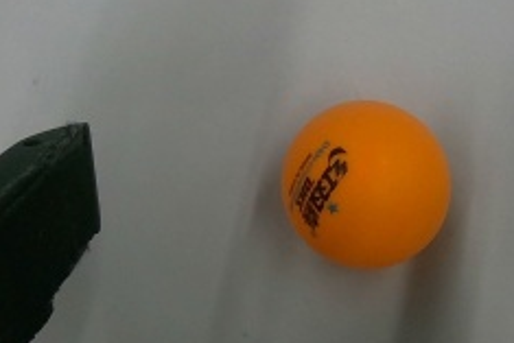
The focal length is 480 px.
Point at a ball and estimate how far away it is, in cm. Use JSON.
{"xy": [368, 182], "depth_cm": 10.3}
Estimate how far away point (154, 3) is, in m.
0.165
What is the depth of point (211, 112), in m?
0.154
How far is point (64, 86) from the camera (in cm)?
16.3
